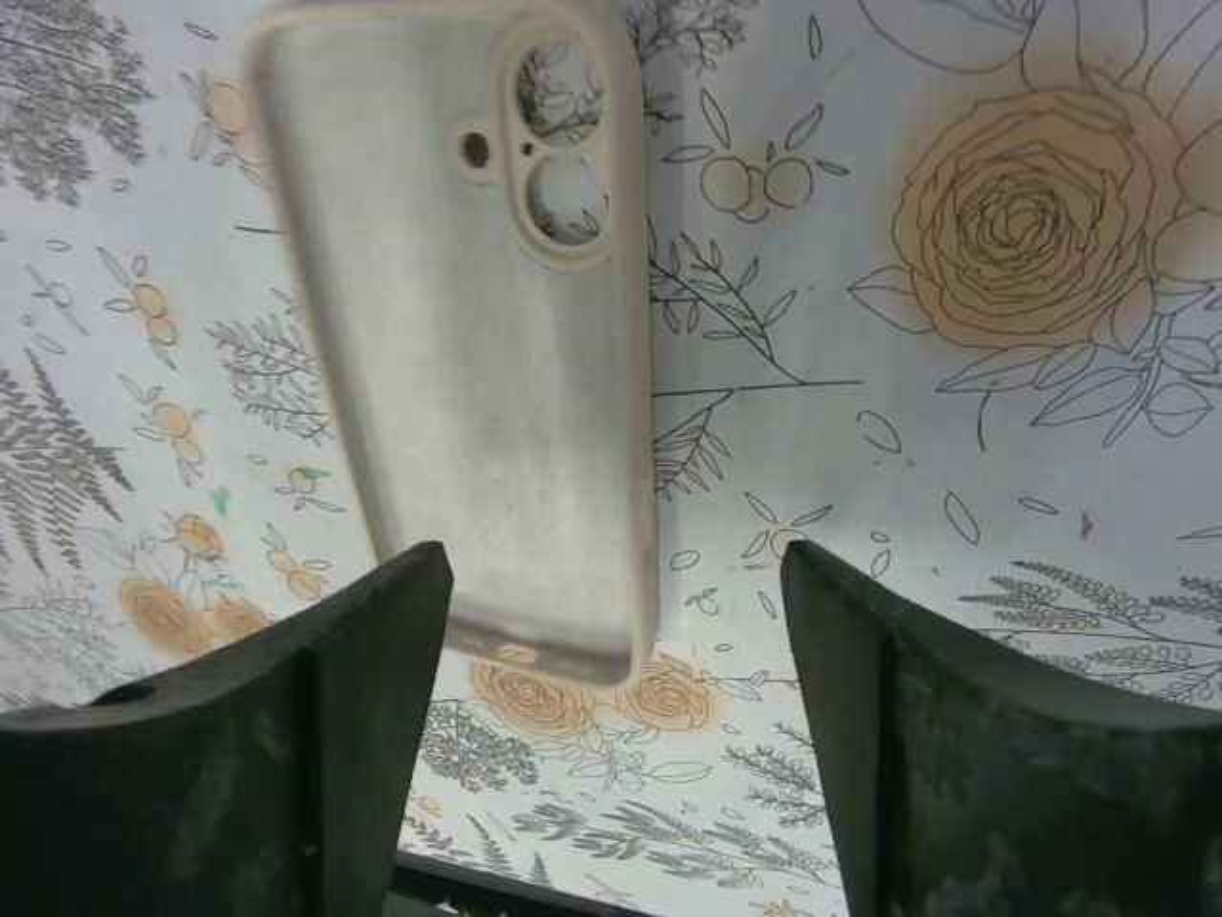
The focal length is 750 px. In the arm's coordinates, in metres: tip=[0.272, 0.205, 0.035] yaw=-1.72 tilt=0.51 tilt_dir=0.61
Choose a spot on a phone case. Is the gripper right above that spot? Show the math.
Phone case: at (485, 344)
Where the gripper would land: (650, 500)
Offset right in the picture ≈ -0.037 m
Offset up in the picture ≈ 0.034 m
Picture right, in the arm's axes = (cos(yaw), sin(yaw)) = (cos(-1.72), sin(-1.72)) = (-0.149, -0.989)
Picture up, in the arm's axes = (-sin(yaw), cos(yaw)) = (0.989, -0.149)
Move = offset right × picture right + offset up × picture up = -0.037 × (-0.149, -0.989) + 0.034 × (0.989, -0.149) = (0.039, 0.032) m
Target = tip + move = (0.272, 0.205) + (0.039, 0.032) = (0.311, 0.237) m
Distance to move = √(0.039² + 0.032²) = 0.050 m
Lined up (within 0.02 m)? 0.050 ≥ 0.02, so no
